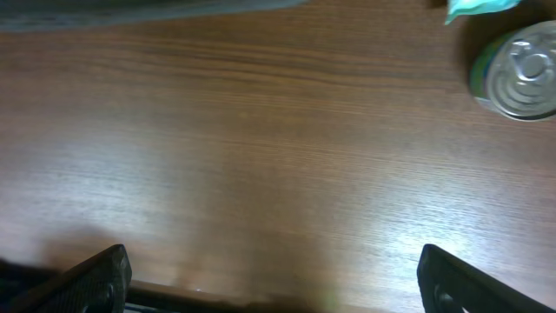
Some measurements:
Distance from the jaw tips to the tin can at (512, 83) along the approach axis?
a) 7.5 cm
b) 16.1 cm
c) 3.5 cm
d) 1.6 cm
b
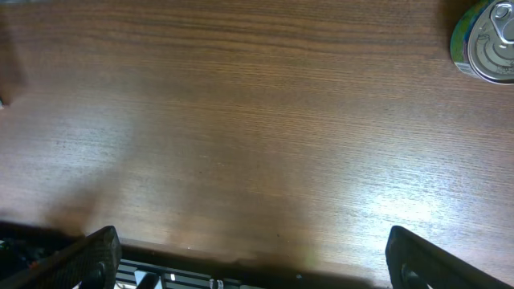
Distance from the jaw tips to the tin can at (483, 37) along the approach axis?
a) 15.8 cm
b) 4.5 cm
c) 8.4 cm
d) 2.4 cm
a
